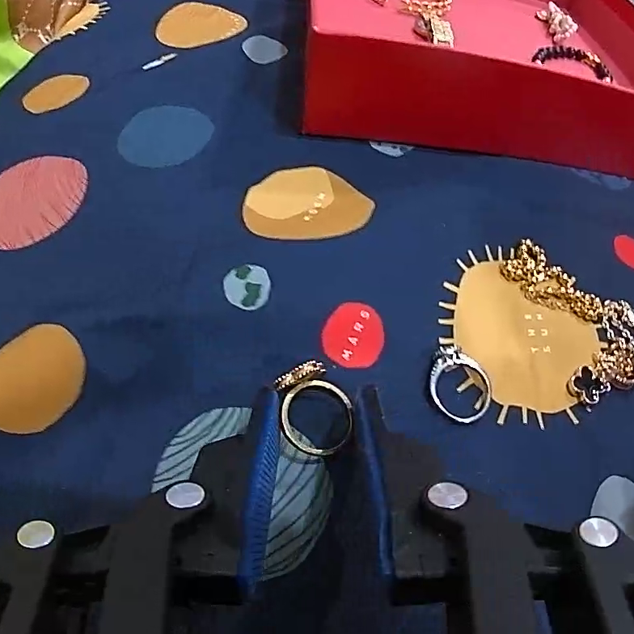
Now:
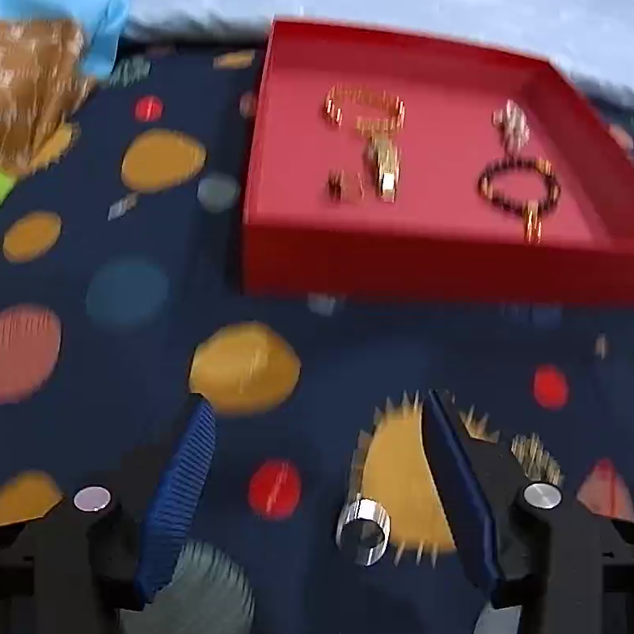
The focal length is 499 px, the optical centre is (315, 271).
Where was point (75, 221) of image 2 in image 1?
[105, 78]
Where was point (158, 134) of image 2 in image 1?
[194, 5]
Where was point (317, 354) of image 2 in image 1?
[389, 194]
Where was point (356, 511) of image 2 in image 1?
[451, 363]
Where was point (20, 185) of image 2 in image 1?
[42, 54]
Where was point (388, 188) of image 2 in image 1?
hidden
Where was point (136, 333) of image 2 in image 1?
[177, 173]
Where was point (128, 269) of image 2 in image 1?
[167, 114]
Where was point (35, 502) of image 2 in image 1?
[43, 356]
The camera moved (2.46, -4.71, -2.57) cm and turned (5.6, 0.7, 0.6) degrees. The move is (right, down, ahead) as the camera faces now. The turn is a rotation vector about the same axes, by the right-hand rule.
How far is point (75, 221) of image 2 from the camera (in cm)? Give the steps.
Match in image 1: (105, 78)
Lens distortion: too large to triangulate
Depth by eye ≈ 25.4 cm
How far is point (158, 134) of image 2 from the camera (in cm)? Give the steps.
Match in image 1: (194, 5)
Lens distortion: too large to triangulate
Depth by eye ≈ 31.3 cm
